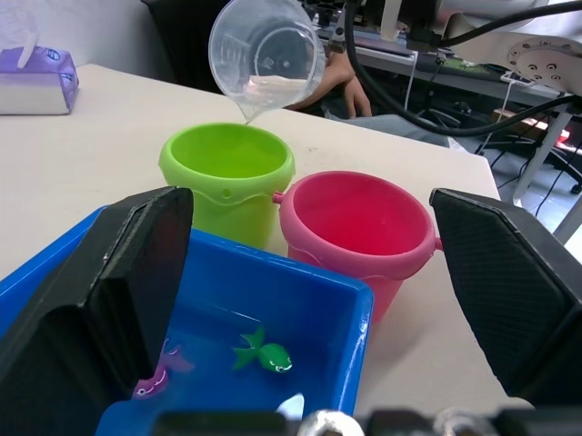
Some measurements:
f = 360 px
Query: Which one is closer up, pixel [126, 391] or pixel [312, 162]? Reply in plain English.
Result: Pixel [126, 391], by the look of it.
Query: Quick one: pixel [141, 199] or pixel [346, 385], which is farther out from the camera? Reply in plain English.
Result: The more distant is pixel [346, 385].
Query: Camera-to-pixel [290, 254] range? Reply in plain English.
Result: Maybe 0.256 meters.
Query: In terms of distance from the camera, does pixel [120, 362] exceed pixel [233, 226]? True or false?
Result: False.
